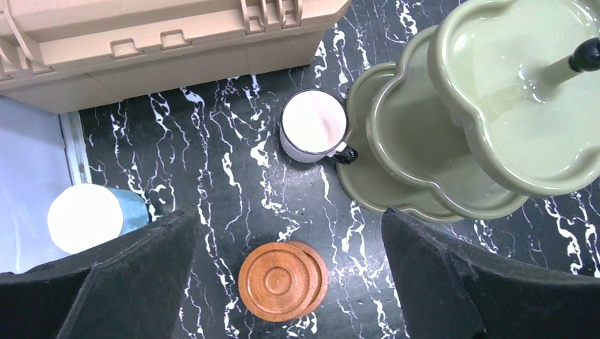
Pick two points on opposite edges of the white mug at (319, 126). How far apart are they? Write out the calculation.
True span: about 8.7 cm
Opposite edges: (280, 126), (347, 126)
Span in the image = 347 - 280 = 67 px
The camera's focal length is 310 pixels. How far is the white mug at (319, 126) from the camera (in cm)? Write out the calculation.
Distance = focal length * true span / span in the image = 310 * 8.7 / 67 = 40.3 cm
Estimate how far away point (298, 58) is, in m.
0.464
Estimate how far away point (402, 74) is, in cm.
36.3
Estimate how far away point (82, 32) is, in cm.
28.8
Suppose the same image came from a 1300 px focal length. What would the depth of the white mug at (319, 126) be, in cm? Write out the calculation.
Distance = focal length * true span / span in the image = 1300 * 8.7 / 67 = 168.8 cm
